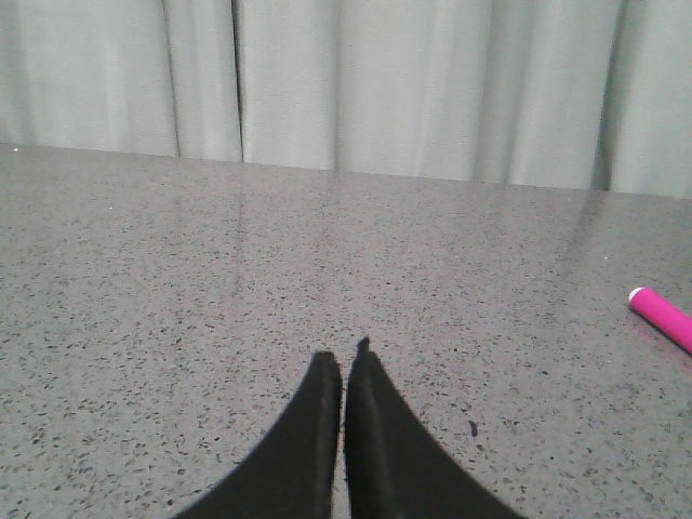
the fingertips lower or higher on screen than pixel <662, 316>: lower
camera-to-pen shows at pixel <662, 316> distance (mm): 320
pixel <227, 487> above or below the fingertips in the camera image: below
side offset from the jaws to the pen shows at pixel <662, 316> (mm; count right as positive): 191
